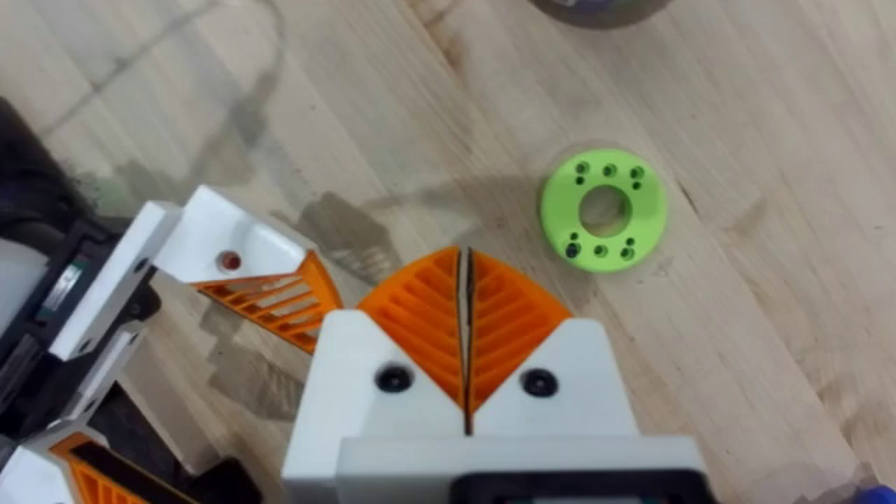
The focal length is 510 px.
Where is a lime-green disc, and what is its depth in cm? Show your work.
Location: (602, 167)
Edge pixels: (541, 211), (667, 211)
Size in the image = 667 - 541 = 126 px
Actual size ≈ 8.9 cm
Distance from the camera = focal length · actual size / size in the image = 510 · 8.9 / 126 = 36.0 cm
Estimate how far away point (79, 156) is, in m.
0.386
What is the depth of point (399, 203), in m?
0.385
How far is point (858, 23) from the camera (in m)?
0.363
